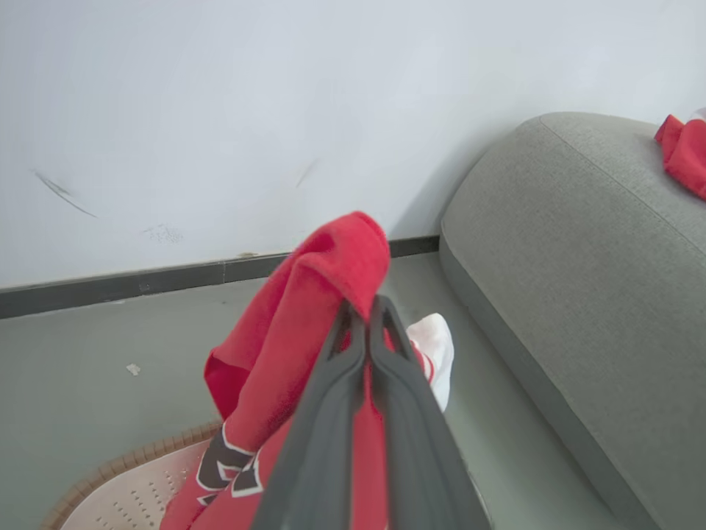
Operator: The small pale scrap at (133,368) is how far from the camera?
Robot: ~434 mm
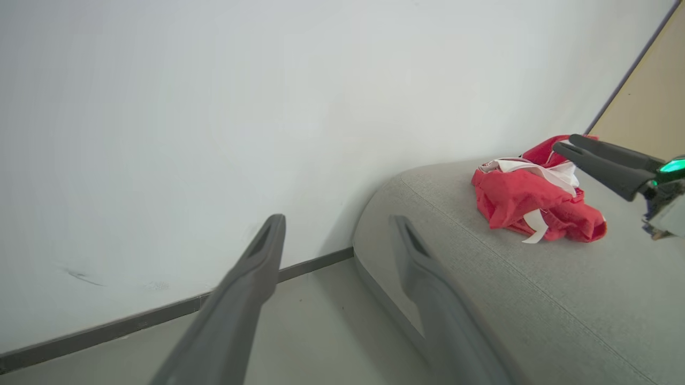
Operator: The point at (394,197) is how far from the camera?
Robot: ~537 mm
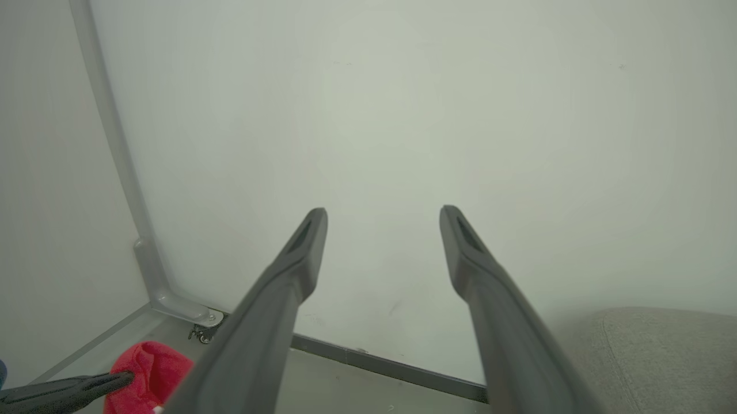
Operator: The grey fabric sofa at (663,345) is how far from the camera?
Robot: ~271 mm
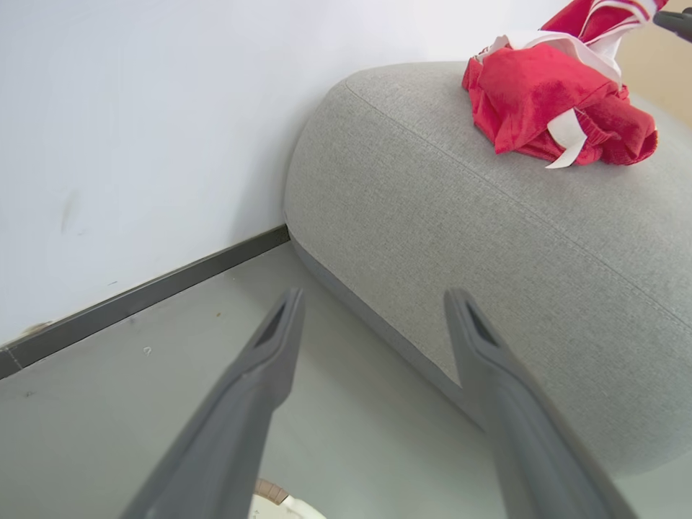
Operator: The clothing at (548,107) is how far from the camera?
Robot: ~293 mm
